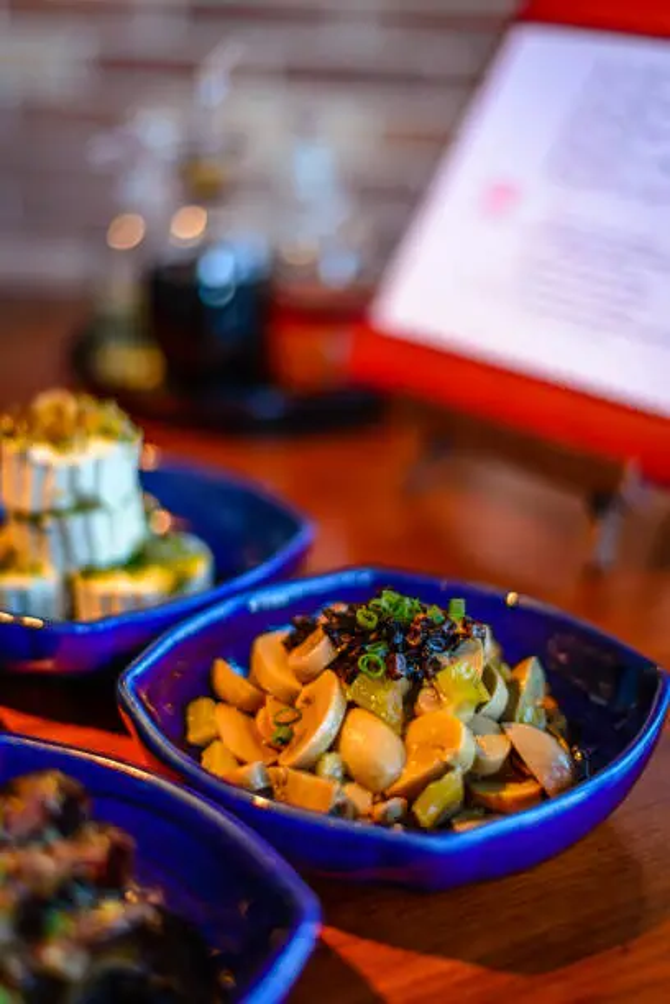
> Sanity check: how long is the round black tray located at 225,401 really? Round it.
about 0.15 metres
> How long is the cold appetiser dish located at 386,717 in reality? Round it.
about 0.11 metres
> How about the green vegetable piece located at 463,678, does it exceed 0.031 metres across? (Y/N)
N
